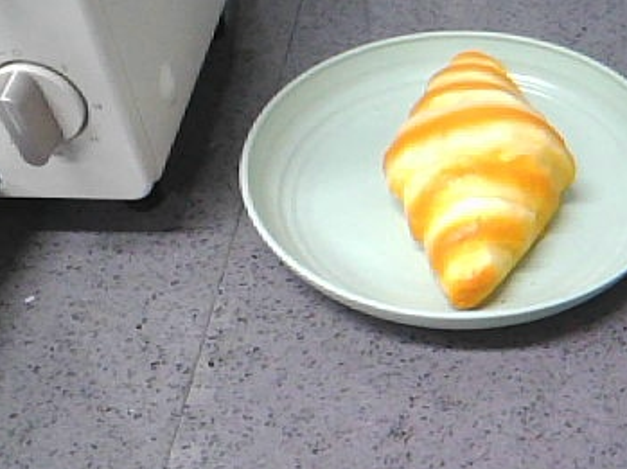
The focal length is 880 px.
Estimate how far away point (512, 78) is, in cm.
46.1
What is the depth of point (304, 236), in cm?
39.5
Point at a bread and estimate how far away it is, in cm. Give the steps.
Position in the image: (476, 168)
Edges: (409, 228), (543, 117)
Size in the image = √((543 - 409)² + (228 - 117)²) = 174 px
Real size ≈ 7.4 cm
Depth = focal length × real size / size in the image = 880 × 7.4 / 174 = 37.4 cm
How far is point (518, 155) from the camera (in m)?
0.370
